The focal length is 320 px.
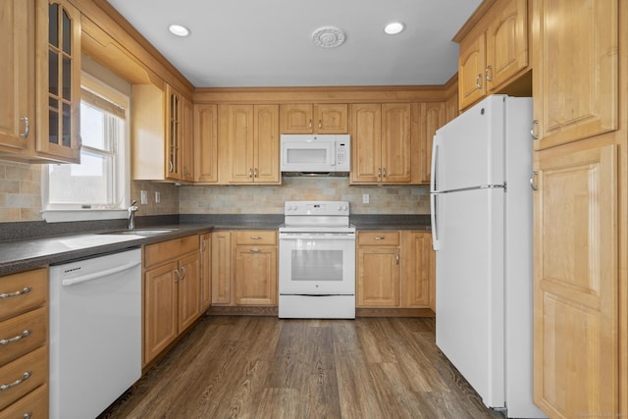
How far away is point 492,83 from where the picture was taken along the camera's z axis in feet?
6.59

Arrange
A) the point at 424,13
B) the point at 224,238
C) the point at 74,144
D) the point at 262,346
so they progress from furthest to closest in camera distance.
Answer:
the point at 224,238, the point at 262,346, the point at 424,13, the point at 74,144

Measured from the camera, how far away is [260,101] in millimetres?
3455

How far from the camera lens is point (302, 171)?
340cm

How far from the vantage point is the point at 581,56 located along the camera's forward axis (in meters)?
1.24

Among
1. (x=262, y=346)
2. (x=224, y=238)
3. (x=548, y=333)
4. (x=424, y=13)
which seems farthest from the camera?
(x=224, y=238)

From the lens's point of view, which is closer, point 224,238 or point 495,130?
point 495,130

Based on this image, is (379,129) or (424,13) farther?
(379,129)

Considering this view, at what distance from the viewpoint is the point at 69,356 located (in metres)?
1.35

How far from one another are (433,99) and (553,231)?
94.3 inches

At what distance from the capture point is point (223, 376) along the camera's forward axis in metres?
2.06

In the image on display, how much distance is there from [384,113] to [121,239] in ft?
9.02

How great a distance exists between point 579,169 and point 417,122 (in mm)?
2322

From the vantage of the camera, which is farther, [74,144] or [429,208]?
[429,208]

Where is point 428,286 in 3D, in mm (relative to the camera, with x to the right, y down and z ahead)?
(1156, 774, 3209)

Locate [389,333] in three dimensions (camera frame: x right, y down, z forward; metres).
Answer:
(0.67, 1.10, 2.82)

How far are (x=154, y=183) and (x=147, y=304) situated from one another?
1614mm

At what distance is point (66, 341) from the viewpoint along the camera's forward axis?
4.39 feet

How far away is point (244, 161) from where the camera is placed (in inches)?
138

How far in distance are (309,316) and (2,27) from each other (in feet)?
9.40

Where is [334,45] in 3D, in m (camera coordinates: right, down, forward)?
(0.16, -1.29, 2.50)

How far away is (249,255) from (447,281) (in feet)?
6.29

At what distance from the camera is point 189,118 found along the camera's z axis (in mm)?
3414
